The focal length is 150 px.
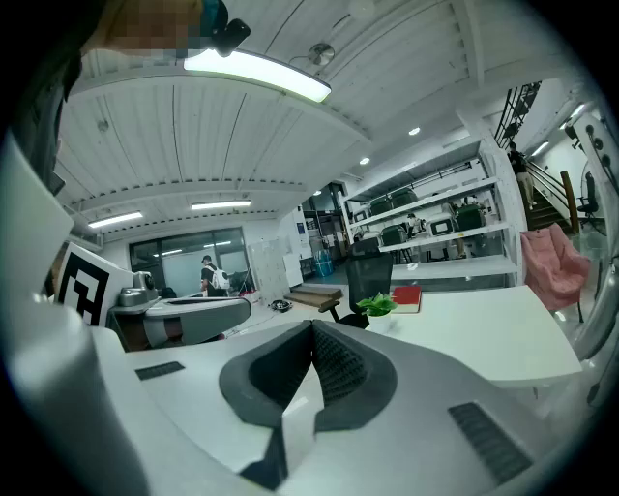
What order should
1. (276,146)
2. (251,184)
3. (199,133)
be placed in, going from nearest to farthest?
(199,133)
(276,146)
(251,184)

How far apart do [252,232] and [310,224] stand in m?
2.459

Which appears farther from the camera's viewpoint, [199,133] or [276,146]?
[276,146]

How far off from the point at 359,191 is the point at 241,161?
193.6cm

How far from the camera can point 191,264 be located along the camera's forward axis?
11.364 ft

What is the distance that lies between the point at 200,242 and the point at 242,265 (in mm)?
1454

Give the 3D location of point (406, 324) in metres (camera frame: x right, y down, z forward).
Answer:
(0.436, 0.344, 0.562)

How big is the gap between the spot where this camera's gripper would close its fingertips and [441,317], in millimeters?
754

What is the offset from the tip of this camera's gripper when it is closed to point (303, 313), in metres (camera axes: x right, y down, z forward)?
(-0.184, 1.292, 2.814)

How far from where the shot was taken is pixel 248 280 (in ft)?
14.033

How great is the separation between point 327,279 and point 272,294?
5.760 feet

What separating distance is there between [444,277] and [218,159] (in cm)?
337.9

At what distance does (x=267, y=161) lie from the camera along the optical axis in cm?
227.1

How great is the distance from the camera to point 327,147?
7.464ft

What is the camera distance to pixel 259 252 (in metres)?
4.129

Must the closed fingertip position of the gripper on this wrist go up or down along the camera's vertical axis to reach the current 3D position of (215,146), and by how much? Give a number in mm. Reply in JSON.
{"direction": "up", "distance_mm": 1482}

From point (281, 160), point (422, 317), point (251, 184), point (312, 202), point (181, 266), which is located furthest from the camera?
point (312, 202)

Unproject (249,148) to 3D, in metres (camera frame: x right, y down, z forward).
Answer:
(-0.950, -1.514, 1.838)

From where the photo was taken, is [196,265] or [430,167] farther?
[196,265]

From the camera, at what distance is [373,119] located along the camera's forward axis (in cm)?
170.3

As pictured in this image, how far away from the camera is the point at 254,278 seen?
4255 mm

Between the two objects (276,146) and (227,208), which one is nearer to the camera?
(276,146)

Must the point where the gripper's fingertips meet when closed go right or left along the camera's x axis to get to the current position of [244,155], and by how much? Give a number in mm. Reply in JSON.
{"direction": "left", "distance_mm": 1066}

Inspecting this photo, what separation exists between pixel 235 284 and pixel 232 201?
100.52 inches

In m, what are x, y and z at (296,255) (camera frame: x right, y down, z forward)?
(-0.537, 0.198, 4.906)

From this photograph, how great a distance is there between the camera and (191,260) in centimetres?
348.3

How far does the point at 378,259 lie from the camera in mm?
1215
